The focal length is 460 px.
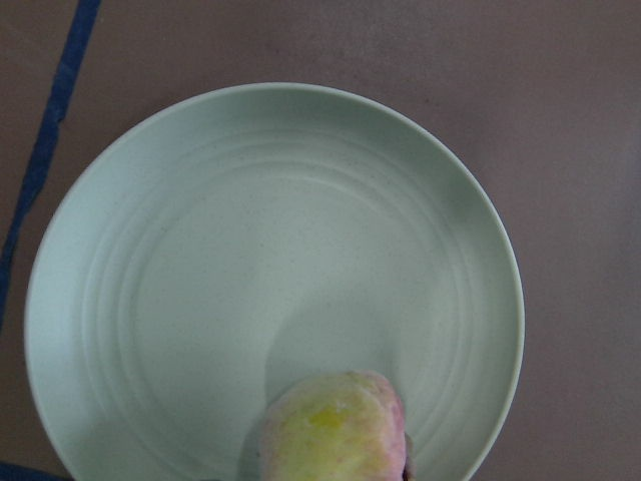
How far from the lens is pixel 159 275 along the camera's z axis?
0.755ft

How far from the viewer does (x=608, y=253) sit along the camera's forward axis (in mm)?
255

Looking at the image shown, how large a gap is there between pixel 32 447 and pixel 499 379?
0.237m

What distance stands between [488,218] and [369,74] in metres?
0.095

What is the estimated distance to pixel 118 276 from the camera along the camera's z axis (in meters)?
0.226

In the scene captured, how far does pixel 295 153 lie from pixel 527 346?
16.3cm

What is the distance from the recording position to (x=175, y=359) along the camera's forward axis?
232 mm

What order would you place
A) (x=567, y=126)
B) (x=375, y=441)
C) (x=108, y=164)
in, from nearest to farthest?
(x=375, y=441)
(x=108, y=164)
(x=567, y=126)

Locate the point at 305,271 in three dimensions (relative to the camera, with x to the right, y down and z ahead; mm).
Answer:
(-8, 16, 236)

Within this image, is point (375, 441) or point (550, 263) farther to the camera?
point (550, 263)

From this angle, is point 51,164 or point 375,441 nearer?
point 375,441

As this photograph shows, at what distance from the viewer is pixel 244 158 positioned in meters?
0.228

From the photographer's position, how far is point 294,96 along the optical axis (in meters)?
0.212

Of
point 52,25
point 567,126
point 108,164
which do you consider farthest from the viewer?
point 567,126

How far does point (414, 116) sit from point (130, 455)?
220mm

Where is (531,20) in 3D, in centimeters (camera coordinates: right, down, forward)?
(11.1, -11.6, 24.5)

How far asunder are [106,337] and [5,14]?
16.4cm

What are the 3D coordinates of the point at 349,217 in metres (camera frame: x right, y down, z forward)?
(0.014, -0.011, 0.237)

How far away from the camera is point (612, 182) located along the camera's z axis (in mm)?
253

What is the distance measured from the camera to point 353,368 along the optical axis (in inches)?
9.45

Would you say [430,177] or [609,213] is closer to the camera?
[430,177]

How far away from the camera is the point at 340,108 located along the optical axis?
218 millimetres

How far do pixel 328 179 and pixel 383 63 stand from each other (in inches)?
2.65
